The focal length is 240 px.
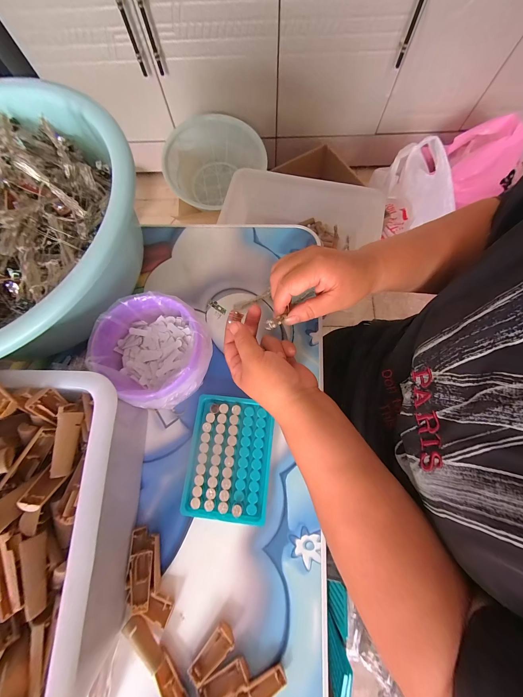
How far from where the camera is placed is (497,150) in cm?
77.9

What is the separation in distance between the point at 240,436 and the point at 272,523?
3.94 inches

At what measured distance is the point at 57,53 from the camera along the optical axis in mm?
694

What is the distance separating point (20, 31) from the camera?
2.153 ft

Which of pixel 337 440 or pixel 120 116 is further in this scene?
pixel 120 116

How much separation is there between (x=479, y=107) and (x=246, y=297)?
126.4cm

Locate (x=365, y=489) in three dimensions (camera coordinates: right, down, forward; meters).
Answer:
(0.084, 0.114, 0.192)

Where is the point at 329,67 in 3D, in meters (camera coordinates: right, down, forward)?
(0.215, -0.885, 0.749)

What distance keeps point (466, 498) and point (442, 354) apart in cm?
10.7

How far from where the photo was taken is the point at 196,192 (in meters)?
0.860

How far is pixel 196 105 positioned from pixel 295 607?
1.298m

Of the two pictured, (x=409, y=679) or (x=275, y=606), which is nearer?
(x=409, y=679)

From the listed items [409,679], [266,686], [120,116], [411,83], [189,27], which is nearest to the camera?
[409,679]

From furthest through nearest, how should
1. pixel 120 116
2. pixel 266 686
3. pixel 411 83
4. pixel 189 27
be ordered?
1. pixel 120 116
2. pixel 411 83
3. pixel 189 27
4. pixel 266 686

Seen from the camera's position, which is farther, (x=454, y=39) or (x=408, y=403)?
(x=454, y=39)

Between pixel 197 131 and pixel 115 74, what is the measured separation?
0.285 meters

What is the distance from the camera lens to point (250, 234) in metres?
0.368

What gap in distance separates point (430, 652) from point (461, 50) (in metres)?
1.341

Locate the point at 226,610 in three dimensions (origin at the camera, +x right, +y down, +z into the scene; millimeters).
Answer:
(-37, 274, 249)

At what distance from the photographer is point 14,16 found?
2.054 feet

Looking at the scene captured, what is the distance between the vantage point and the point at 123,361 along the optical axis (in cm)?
26.4

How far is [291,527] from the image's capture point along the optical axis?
26.5 cm

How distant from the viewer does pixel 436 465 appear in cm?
18.5
